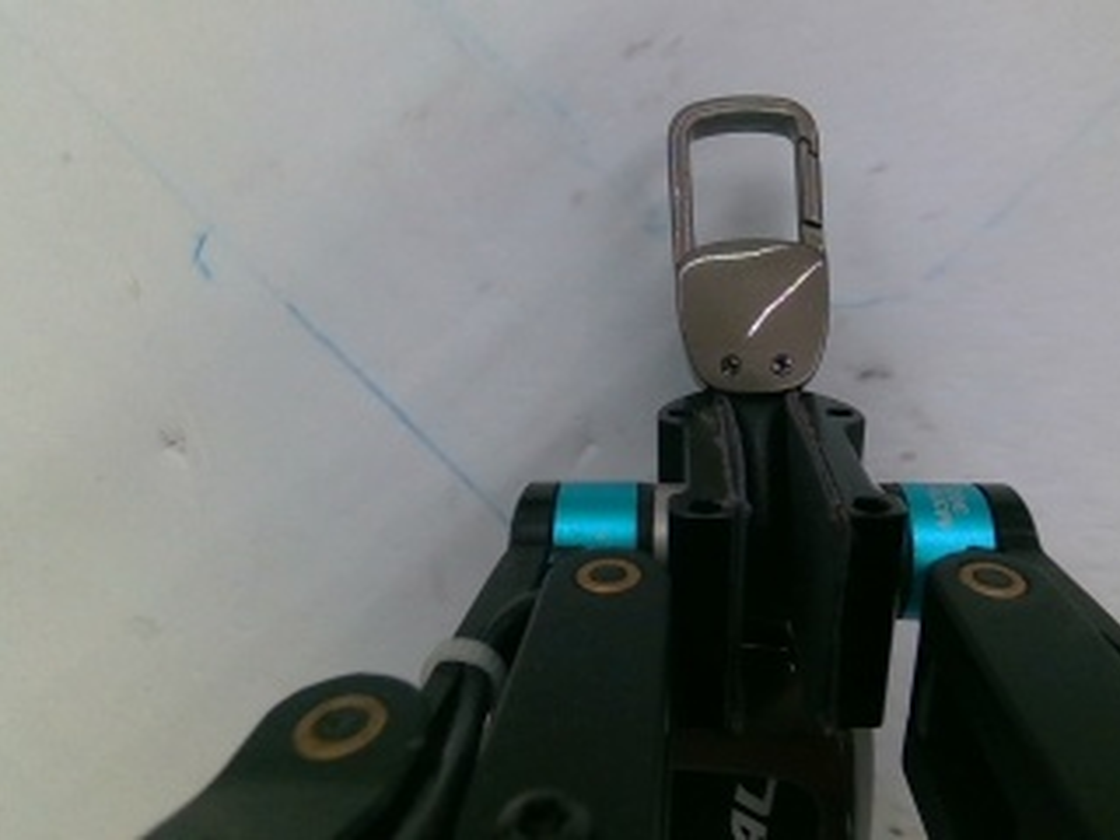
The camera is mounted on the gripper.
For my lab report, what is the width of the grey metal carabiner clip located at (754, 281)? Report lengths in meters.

0.017 m

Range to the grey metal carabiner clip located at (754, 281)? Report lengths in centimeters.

8.4 cm

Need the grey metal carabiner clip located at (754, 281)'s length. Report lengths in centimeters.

3.5 cm

